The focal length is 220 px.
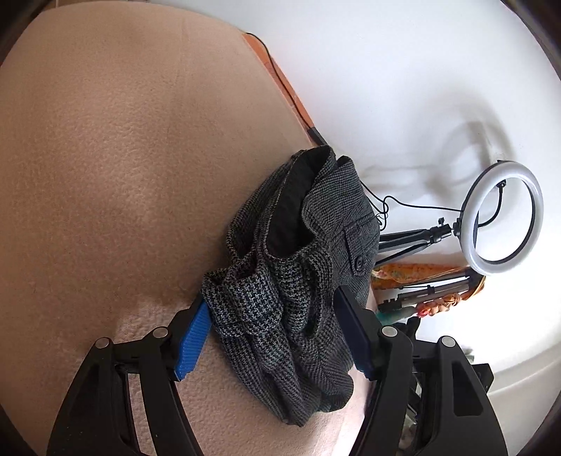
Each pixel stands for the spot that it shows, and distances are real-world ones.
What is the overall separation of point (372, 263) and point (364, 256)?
31mm

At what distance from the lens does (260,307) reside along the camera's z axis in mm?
104

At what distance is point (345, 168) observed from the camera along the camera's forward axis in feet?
0.713

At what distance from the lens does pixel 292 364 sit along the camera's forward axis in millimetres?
121

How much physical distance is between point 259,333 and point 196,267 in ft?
0.169

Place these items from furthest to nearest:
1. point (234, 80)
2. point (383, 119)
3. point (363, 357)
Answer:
point (383, 119), point (234, 80), point (363, 357)

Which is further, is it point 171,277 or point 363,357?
point 171,277

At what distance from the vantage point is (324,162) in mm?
207

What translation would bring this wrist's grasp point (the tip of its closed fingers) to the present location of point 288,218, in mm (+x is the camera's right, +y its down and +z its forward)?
(8, -44, 19)

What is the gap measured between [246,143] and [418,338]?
0.863 metres

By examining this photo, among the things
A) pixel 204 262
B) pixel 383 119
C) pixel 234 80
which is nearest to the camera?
pixel 204 262

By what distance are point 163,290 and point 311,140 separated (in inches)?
13.41

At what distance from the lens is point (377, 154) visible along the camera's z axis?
38.3 centimetres

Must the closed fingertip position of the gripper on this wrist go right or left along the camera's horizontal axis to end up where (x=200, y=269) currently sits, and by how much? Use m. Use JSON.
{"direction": "left", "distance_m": 0.044}

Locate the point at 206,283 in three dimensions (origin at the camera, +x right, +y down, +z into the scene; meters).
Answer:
(-0.036, 0.026, 0.103)

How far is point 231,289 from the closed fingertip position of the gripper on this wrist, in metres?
0.038

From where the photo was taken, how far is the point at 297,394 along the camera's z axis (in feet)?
0.405

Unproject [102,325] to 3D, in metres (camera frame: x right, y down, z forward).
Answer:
(-0.076, 0.041, 0.064)

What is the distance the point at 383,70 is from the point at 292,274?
16.22 inches

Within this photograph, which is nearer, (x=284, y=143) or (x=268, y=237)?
(x=268, y=237)

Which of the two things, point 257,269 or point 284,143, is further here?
point 284,143

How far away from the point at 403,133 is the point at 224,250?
0.401 m

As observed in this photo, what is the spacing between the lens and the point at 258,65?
0.849 ft

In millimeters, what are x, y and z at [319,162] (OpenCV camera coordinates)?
(44, -72, 208)

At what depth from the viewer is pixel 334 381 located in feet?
0.496

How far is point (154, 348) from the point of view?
6.1 centimetres

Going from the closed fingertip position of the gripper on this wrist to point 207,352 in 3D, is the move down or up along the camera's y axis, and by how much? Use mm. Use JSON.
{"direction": "down", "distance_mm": 35}
